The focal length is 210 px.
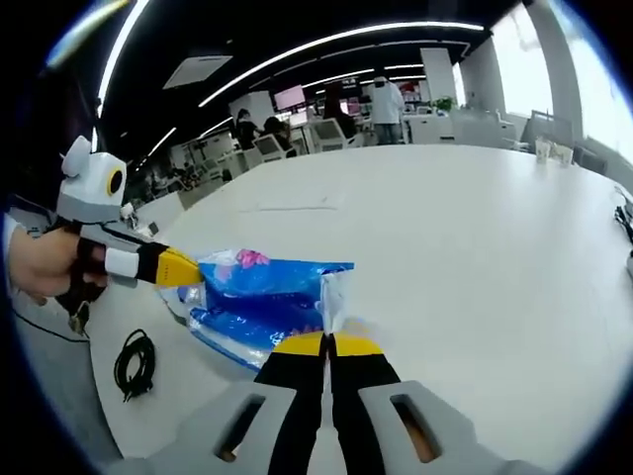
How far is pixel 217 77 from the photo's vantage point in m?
3.052

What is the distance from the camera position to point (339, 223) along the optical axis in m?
0.351

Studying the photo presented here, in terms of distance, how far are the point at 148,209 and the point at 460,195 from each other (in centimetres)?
252.2

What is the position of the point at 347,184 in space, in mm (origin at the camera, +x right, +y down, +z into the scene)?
(54, -141, 500)

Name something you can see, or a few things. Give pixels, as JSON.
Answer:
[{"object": "black cable coil", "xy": [134, 362]}]

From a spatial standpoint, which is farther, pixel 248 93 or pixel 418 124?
pixel 248 93

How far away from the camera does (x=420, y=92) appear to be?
3833 mm

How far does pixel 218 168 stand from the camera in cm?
425.9

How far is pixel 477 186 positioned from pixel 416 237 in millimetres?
247

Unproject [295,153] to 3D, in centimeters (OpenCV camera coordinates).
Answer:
(-45.1, -129.8, 287.7)

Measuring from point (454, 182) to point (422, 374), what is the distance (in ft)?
1.345

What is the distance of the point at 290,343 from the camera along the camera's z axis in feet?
0.307

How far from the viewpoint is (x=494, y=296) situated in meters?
0.159

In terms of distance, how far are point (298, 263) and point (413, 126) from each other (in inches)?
114.49

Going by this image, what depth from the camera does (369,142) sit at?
105.18 inches

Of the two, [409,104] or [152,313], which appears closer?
[152,313]

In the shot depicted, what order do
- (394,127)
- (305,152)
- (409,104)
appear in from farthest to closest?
(409,104) → (305,152) → (394,127)

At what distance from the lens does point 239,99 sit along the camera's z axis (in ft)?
14.622
